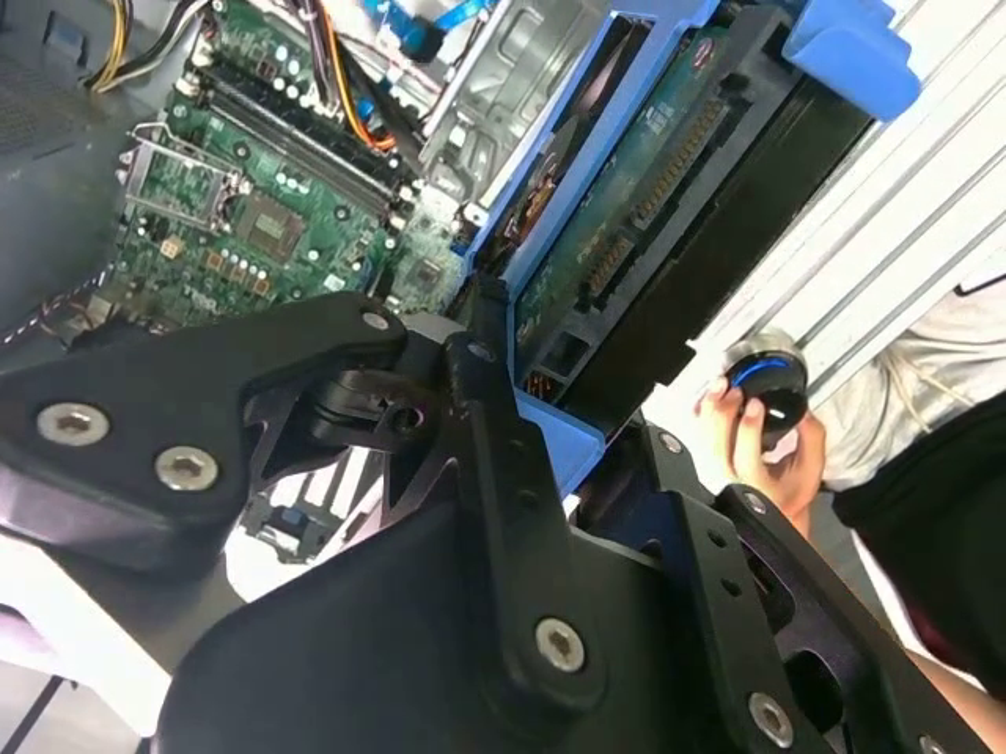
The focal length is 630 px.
> At what distance from the camera does the chip seen at 271,226 appear? A rough figure will do. Reply in plain English.
The chip seen at 271,226 sits about 17 inches away.
> Before I pick it up, is the chip seen at 271,226 wider than 4 inches? Return a boolean.
False
